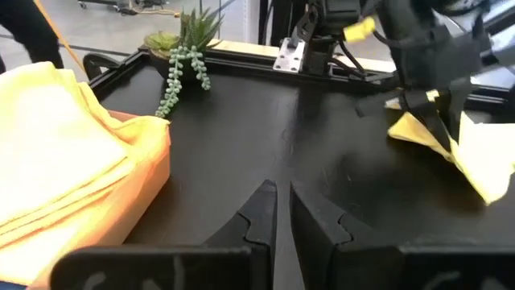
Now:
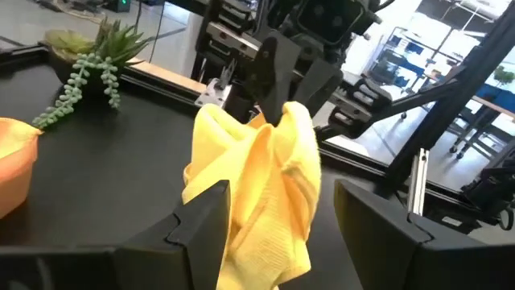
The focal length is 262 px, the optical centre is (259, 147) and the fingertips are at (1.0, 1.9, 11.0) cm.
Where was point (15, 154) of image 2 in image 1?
[158, 142]
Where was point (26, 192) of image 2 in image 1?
[169, 170]
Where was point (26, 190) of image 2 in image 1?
[169, 168]
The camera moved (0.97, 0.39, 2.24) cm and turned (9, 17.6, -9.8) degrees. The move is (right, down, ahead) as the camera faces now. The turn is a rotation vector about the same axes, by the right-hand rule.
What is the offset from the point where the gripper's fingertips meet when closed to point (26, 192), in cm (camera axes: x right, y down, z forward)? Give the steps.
In image 1: (169, 170)
Lens distortion: small, but the point shifts too little to triangulate reliably
Depth by eye ≈ 23.2 cm
Right of the camera ≈ -21.0 cm
Down from the camera ≈ 4.0 cm
From the fingertips = (right, down, depth) − fingertips = (-21.0, 4.0, 23.2) − (1.0, 1.9, 11.0) = (-22.0, 2.1, 12.2) cm
If I closed now, would that point be between the fingertips? no
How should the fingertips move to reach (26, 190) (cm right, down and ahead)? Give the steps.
In image 1: (169, 168)
Lens distortion: small, but the point shifts too little to triangulate reliably
Depth by eye ≈ 23.0 cm
Right of the camera ≈ -20.8 cm
Down from the camera ≈ 3.8 cm
From the fingertips = (right, down, depth) − fingertips = (-20.8, 3.8, 23.0) − (1.0, 1.9, 11.0) = (-21.8, 1.9, 12.0) cm
If I closed now, would that point be between the fingertips? no
